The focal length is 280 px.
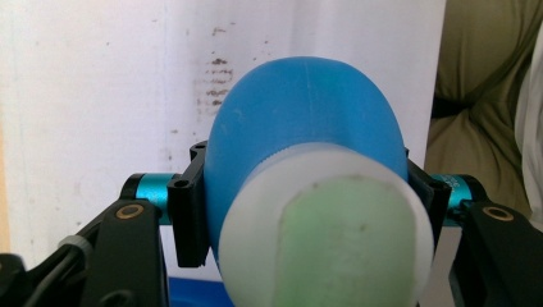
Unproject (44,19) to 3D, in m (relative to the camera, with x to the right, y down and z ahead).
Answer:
(-0.259, -0.153, 0.314)

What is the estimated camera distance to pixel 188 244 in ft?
0.280

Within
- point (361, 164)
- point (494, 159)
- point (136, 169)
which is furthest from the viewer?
point (494, 159)

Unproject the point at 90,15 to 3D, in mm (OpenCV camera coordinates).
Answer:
(-205, -156, 311)

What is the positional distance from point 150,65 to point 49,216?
0.232 metres

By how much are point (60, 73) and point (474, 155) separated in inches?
22.57

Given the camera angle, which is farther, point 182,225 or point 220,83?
point 220,83

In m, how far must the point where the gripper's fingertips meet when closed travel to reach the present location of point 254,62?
0.226

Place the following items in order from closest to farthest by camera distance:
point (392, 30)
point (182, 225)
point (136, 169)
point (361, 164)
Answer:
1. point (361, 164)
2. point (182, 225)
3. point (392, 30)
4. point (136, 169)

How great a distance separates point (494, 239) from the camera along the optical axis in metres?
0.065

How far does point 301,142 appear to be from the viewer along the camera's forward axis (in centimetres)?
7.9

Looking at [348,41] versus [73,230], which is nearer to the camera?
[348,41]

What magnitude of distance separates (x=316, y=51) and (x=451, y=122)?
30.6cm

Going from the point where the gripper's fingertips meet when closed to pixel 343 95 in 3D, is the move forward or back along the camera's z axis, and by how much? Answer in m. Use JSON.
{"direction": "back", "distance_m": 0.026}

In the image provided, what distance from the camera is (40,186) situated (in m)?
0.343

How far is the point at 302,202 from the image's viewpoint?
58 mm

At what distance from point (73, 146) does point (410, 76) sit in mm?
399

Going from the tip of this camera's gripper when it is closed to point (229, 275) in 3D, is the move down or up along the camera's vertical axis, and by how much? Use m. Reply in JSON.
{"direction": "down", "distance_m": 0.021}

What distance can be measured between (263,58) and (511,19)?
0.357 metres

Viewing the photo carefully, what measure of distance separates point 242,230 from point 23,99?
402mm

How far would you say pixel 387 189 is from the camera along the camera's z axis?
2.34 inches

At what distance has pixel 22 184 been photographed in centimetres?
34.4

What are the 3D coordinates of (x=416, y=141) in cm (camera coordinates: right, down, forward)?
(16.3, -1.4, 31.2)

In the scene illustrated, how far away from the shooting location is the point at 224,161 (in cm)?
8.5

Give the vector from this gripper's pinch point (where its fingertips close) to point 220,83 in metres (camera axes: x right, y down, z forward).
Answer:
(-0.067, -0.086, 0.200)

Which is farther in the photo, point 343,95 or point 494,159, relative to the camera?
point 494,159

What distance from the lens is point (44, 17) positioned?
31.4cm
